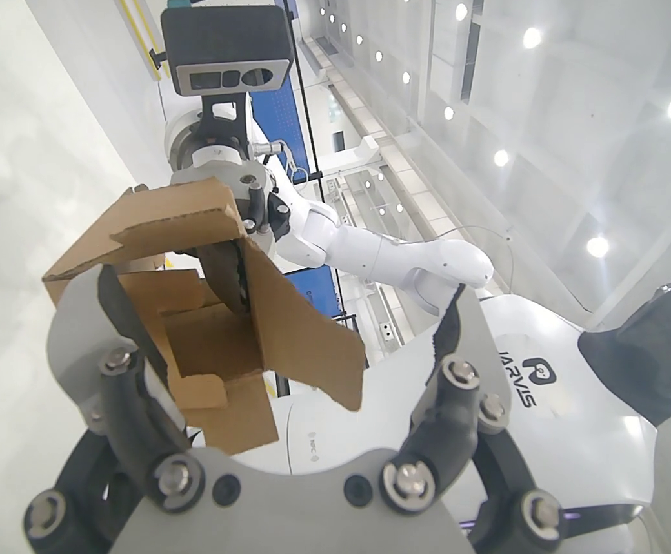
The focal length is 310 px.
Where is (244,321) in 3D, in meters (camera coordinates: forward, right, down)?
(0.191, -0.057, 0.028)

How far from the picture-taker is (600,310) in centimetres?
363.1

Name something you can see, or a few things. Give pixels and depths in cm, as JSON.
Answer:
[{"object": "carton", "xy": [204, 327], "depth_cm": 18.8}]

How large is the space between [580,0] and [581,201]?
1962mm

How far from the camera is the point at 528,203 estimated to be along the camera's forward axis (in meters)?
4.307

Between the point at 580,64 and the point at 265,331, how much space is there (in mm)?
4409

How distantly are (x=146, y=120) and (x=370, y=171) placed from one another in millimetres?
5101

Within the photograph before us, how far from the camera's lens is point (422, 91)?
17.131ft

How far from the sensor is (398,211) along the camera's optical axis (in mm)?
6255

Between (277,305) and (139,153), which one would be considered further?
(139,153)

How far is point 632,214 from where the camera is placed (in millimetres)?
3195

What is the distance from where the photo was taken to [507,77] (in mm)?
3912

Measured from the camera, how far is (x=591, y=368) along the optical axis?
384 millimetres

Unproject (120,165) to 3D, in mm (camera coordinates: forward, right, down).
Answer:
(515, -393, -206)

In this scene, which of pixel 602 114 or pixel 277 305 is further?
pixel 602 114

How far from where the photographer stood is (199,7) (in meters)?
0.142

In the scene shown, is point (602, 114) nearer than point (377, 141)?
Yes

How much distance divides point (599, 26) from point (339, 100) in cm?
459.1
